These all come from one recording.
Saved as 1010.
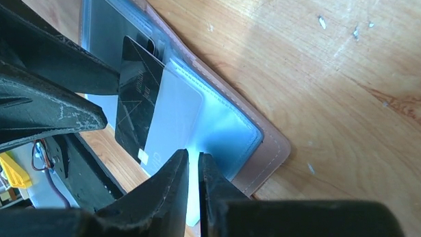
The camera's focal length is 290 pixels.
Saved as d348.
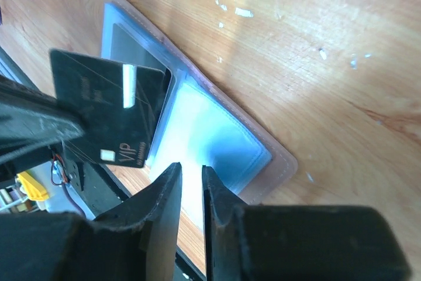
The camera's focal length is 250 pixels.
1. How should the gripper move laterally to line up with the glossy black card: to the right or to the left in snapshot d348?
left
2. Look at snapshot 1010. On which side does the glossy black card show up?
left
